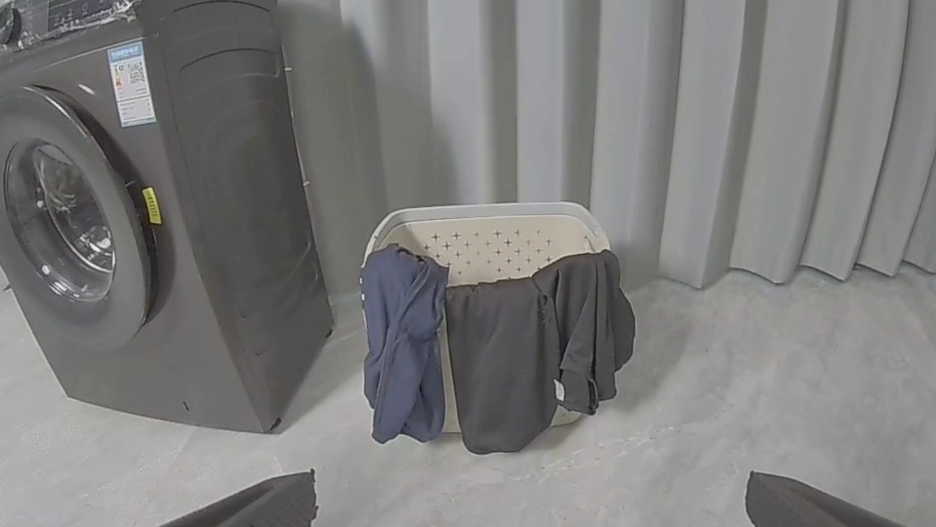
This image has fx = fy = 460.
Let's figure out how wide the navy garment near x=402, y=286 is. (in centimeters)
10 cm
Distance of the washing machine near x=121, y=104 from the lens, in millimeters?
508 mm
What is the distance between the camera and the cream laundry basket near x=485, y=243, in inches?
36 in
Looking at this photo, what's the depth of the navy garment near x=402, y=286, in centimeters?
63 cm
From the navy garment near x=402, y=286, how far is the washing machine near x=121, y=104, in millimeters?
481 mm
